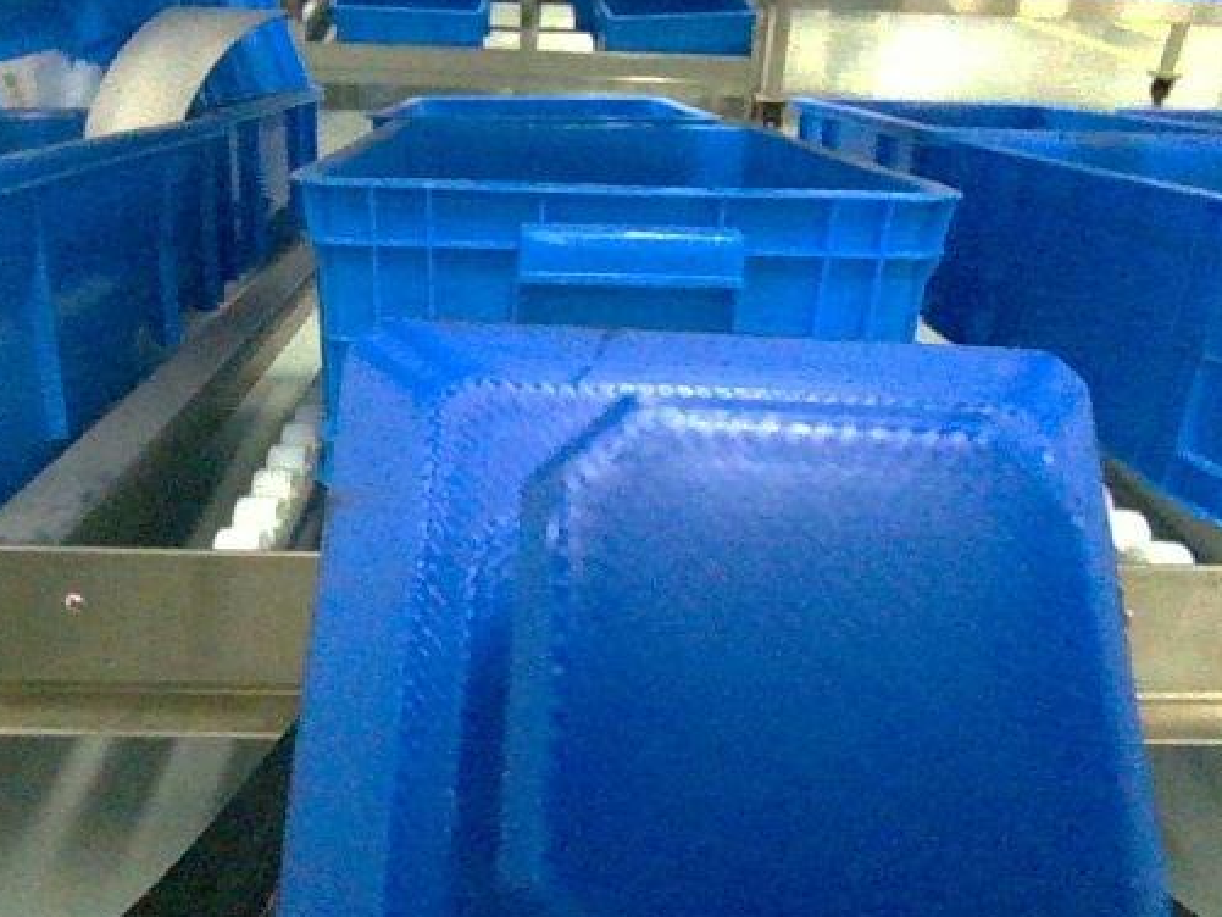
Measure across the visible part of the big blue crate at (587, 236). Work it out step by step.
Real size: about 30.2 cm
Endpoints: (320, 266), (956, 196)
Apparent size = sqrt((956 - 320)^2 + (266 - 196)^2) = 640 px
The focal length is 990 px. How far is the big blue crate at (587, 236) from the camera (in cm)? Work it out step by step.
Distance from the camera = focal length * real size / apparent size = 990 * 30.2 / 640 = 46.7 cm
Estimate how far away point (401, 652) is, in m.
0.07
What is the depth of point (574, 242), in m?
0.45
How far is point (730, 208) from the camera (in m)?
0.46
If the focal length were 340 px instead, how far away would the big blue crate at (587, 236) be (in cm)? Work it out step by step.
Distance from the camera = focal length * real size / apparent size = 340 * 30.2 / 640 = 16.0 cm
